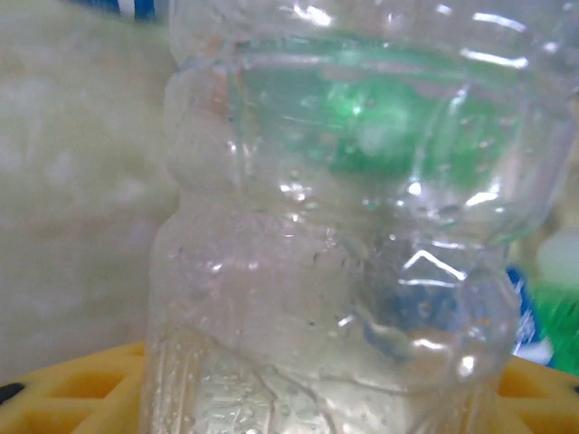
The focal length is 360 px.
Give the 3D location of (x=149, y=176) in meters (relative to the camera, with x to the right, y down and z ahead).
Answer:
(-0.067, -0.019, 0.169)

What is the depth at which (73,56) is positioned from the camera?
0.171 meters

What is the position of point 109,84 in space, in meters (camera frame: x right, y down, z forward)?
(-0.088, -0.065, 0.173)

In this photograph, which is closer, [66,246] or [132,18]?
[66,246]

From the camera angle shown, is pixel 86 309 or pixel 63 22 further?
pixel 63 22

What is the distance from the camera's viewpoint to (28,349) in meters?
0.139

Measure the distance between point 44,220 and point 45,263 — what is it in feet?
0.062

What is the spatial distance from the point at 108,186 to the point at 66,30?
83mm

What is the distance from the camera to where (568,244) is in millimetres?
231

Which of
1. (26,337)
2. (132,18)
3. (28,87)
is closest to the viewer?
(26,337)

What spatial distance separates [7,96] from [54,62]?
0.026 metres

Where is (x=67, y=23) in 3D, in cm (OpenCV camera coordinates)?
(-10.9, -9.5, 17.3)

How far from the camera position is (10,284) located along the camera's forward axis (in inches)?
5.60

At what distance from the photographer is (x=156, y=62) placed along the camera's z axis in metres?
0.183

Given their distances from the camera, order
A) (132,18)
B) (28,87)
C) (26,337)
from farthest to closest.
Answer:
(132,18)
(28,87)
(26,337)

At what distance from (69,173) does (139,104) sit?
1.85 inches

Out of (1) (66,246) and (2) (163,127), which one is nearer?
(1) (66,246)

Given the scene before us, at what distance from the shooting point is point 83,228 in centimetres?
15.5

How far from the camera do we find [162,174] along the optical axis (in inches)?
6.72

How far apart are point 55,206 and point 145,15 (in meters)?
0.099

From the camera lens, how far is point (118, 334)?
0.490 feet

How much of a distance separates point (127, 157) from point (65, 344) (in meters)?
0.085

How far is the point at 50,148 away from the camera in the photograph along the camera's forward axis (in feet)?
0.519
